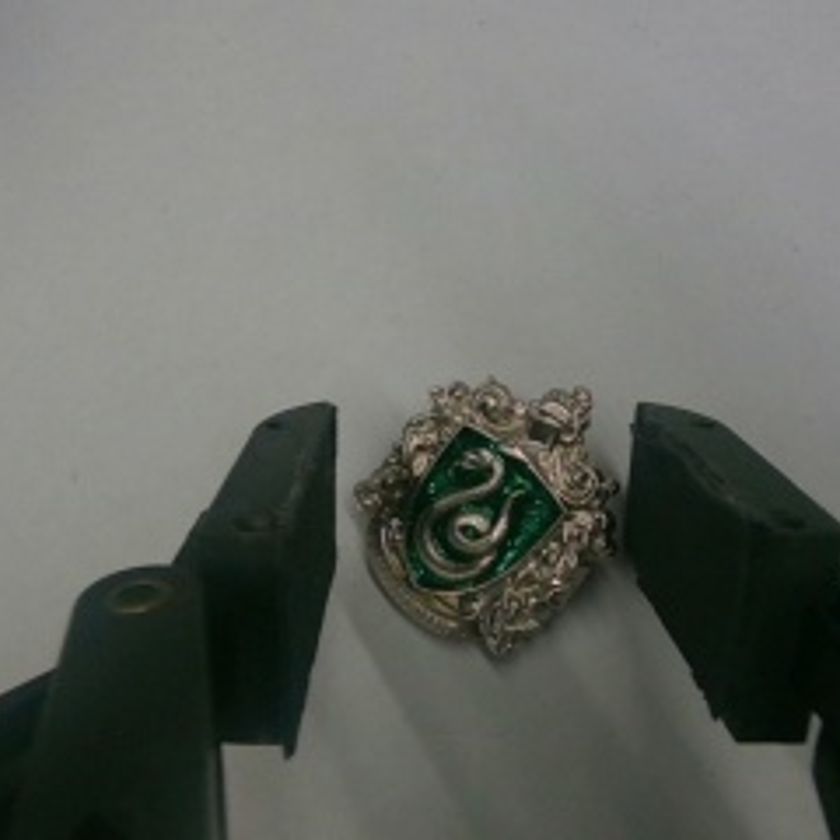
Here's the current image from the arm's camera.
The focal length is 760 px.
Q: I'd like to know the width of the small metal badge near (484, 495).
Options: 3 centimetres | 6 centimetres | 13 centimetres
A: 3 centimetres
